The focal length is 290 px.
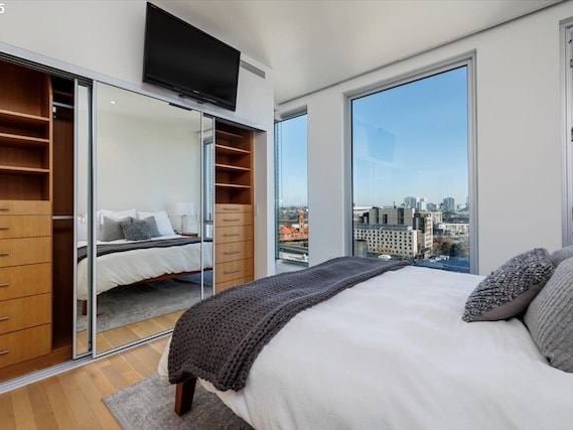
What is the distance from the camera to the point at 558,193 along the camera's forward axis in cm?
236

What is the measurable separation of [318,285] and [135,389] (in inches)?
48.7

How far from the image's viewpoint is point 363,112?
3680 millimetres

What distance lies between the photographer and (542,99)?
243cm

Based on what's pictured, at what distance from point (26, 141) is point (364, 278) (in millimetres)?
2331

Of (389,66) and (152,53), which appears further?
(389,66)

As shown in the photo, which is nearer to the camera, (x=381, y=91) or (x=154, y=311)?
(x=154, y=311)

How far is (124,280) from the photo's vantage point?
7.43 feet

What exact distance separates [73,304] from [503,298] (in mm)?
2550

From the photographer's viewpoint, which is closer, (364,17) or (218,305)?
(218,305)

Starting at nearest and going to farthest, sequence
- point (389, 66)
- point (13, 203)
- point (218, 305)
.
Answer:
point (218, 305)
point (13, 203)
point (389, 66)

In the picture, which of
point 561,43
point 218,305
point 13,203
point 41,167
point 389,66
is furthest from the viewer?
point 389,66

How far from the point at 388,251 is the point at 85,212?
3105 mm

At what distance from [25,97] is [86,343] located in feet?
5.88

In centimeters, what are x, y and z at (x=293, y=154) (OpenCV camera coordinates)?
(10, -92, 434)

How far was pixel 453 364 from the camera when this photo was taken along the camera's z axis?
2.77ft

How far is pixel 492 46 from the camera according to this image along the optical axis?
2.66 m

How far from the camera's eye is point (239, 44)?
291 centimetres

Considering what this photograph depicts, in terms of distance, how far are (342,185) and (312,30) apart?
1744mm

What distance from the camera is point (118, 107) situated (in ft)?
7.06

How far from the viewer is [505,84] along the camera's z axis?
2.60 m

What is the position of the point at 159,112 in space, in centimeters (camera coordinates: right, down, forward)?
(-110, -89, 244)

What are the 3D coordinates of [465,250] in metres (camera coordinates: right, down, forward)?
(1.79, 0.35, 2.90)
